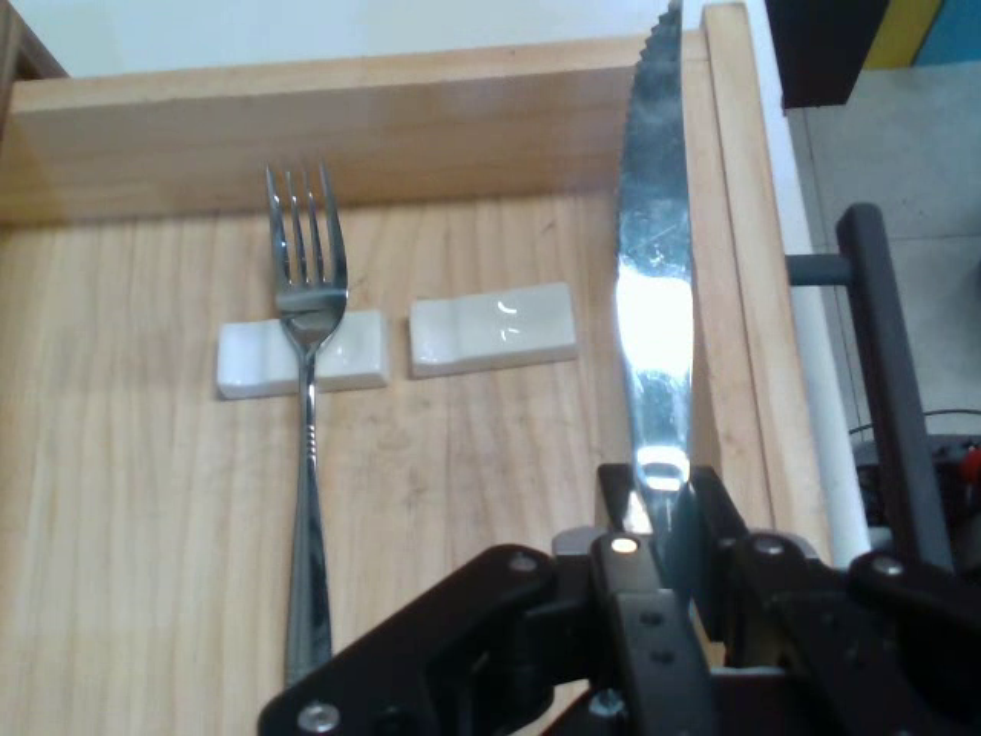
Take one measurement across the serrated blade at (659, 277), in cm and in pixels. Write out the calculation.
Actual size ≈ 1.4 cm
Edges: (619, 279), (691, 277)
Apparent size = √((691 − 619)² + (279 − 277)²) = 72 px
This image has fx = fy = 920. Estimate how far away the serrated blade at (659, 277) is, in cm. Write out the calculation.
Distance from the camera = focal length × actual size / apparent size = 920 × 1.4 / 72 = 17.9 cm
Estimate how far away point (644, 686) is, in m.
0.10
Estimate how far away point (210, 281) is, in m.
0.45
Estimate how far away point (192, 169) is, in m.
0.43
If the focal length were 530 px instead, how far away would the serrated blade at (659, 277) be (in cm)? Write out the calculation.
Distance from the camera = focal length × actual size / apparent size = 530 × 1.4 / 72 = 10.3 cm
